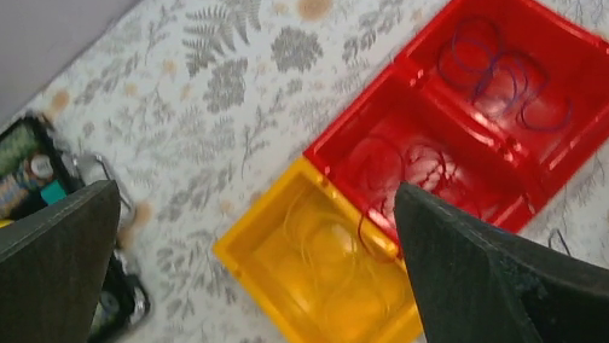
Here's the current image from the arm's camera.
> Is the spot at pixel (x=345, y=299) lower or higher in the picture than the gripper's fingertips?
In the picture, the spot at pixel (x=345, y=299) appears lower than the gripper's fingertips.
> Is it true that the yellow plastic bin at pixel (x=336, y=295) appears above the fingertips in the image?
No.
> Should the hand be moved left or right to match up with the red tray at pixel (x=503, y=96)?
Confirmed: right.
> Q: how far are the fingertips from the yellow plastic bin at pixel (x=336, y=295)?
Distance is 35.2 cm.
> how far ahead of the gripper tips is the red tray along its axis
It's 25.1 cm.
